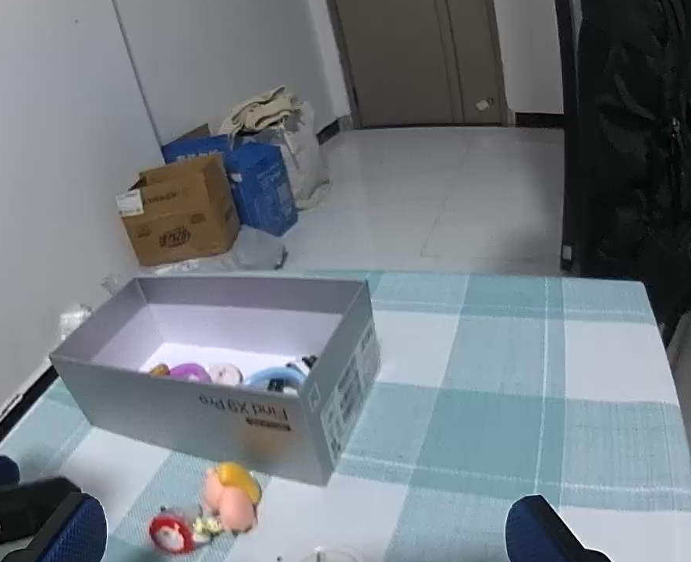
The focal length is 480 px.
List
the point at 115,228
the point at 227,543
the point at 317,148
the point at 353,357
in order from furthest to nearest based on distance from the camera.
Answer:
the point at 317,148 > the point at 115,228 > the point at 353,357 > the point at 227,543

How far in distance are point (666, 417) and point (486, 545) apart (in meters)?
0.126

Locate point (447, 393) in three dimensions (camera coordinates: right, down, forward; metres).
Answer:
(0.058, 0.062, 0.264)

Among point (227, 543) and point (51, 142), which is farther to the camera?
point (51, 142)

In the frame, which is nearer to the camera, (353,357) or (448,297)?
(353,357)

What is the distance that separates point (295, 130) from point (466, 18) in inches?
48.43

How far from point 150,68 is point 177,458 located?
4.492ft

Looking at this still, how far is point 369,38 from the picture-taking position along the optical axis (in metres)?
2.303

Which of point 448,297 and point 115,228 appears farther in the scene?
point 115,228

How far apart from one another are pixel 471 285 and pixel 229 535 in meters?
0.246

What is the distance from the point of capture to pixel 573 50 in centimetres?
80.0

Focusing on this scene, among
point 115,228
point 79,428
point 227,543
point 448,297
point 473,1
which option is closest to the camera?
point 227,543

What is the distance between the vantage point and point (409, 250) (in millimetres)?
1301

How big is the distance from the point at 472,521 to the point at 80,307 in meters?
1.086

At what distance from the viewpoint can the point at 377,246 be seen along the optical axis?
1358 mm

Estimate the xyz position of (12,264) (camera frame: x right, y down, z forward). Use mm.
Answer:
(-747, -67, 902)

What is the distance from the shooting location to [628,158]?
390 mm

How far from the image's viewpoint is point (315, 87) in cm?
234.8

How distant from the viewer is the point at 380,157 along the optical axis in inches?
81.63

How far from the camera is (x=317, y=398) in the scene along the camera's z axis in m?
0.207

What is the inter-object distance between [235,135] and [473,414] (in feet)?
4.655

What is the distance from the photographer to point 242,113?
1457 mm

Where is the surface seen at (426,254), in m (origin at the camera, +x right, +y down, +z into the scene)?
(0.215, -0.074, 1.275)
